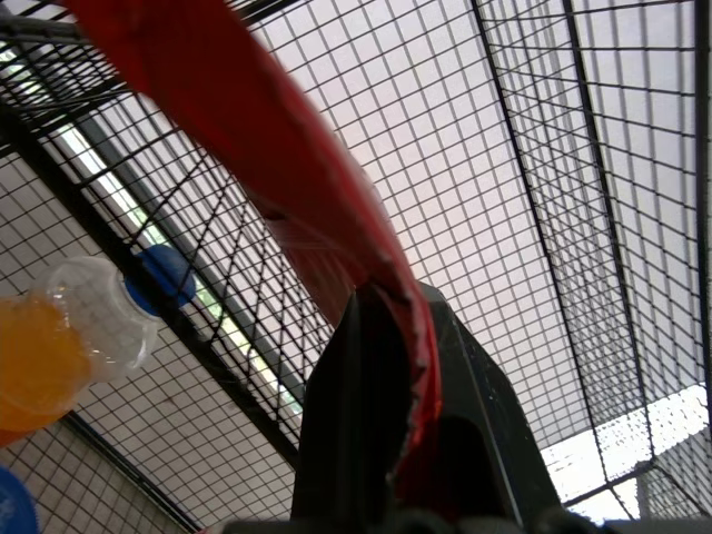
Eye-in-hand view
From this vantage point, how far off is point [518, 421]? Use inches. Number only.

2.8

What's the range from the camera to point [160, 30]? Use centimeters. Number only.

6.8

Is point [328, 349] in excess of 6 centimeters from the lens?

yes

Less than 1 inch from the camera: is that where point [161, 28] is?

no

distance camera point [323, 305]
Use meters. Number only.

0.131

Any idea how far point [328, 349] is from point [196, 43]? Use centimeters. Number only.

5.4

